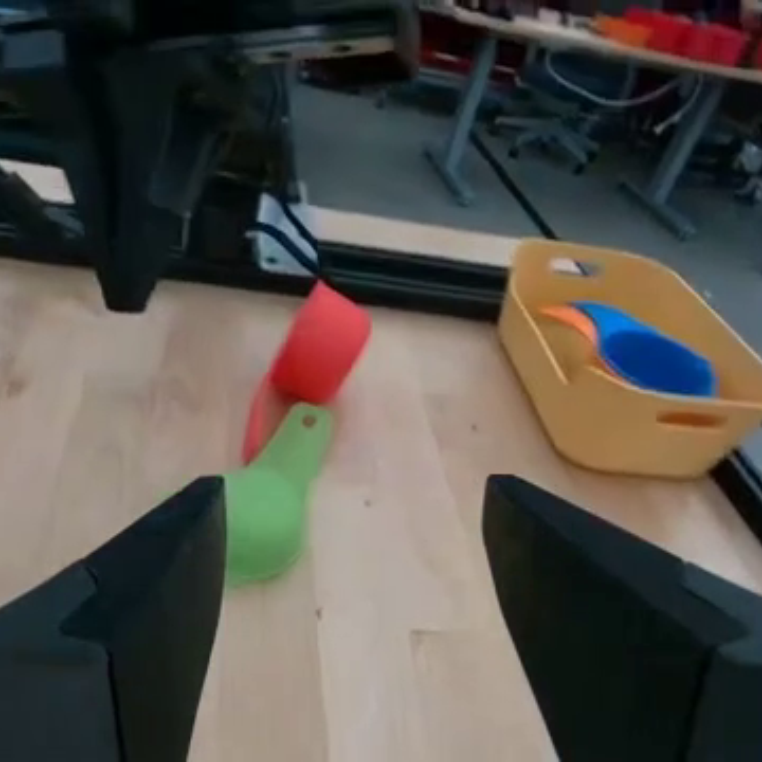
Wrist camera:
From the jaws, how far left or right is the green cup near column 265, row 515 in centimeters? Round it. Return JSON. Count left as positive. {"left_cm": 2}
Depth of the green cup near column 265, row 515 from the viewer in centimeters? Round it. Return JSON. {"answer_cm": 34}
Robot, is the red cup near column 324, row 341 under 60 centimeters from your finger tips? Return JSON. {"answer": true}
